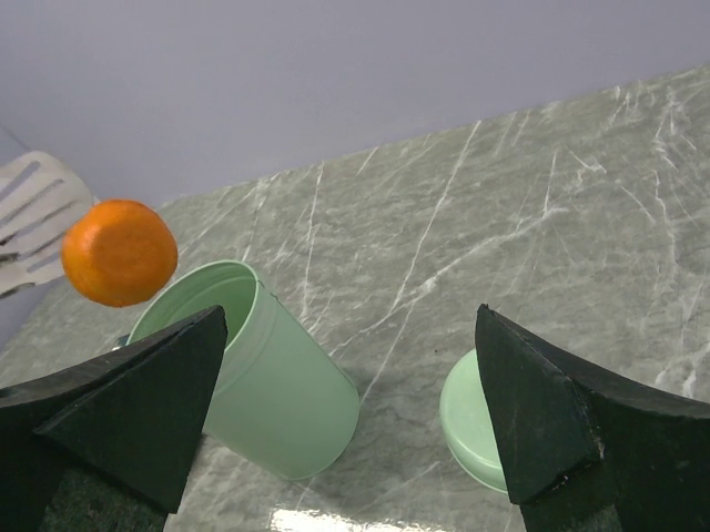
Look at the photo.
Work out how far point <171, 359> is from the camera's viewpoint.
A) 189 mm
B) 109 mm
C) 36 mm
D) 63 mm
B) 109 mm
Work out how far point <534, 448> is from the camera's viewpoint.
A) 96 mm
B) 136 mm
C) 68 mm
A) 96 mm
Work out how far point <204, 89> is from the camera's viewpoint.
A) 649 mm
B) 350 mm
A) 649 mm
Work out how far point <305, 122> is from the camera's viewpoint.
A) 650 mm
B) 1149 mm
A) 650 mm
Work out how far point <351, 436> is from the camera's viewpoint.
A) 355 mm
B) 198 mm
A) 355 mm
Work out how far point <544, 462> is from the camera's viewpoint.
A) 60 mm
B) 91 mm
B) 91 mm
